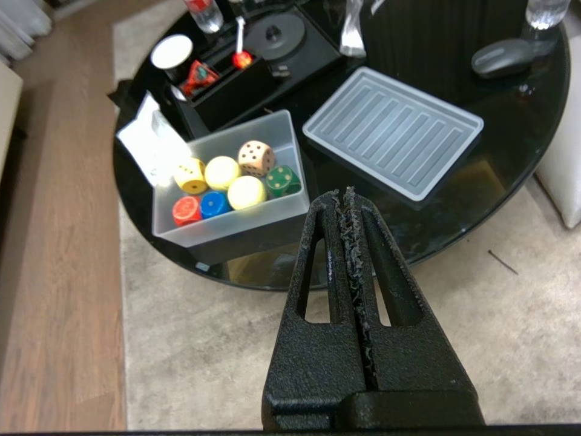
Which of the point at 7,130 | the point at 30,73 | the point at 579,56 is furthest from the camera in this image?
the point at 30,73

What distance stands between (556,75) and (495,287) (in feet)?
1.587

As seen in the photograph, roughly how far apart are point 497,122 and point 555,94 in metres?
0.099

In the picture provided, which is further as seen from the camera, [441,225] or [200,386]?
[200,386]

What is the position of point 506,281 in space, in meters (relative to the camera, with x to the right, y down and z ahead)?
(0.503, 0.149, 0.891)

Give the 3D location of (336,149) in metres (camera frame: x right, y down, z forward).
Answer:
(0.080, -0.122, 0.692)

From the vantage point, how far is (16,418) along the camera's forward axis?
1.142 metres

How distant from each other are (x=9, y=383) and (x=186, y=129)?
1010mm

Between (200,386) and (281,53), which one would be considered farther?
(200,386)

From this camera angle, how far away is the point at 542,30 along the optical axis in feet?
2.186

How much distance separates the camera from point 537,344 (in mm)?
820

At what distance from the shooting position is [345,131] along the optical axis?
70.5 cm

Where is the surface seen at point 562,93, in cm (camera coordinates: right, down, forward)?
(43.4, -19.9, 60.3)

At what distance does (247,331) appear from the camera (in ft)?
3.404

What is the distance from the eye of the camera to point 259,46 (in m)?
0.841

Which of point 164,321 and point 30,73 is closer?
point 164,321

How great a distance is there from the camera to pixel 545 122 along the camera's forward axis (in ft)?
1.946

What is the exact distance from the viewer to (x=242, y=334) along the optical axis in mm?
1038

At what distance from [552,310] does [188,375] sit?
897 mm

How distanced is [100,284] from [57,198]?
46.9 centimetres

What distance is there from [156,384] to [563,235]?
1.096m

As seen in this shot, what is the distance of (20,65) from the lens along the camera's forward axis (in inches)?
81.84

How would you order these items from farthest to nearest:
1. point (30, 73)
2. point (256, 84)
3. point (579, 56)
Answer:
point (30, 73), point (579, 56), point (256, 84)
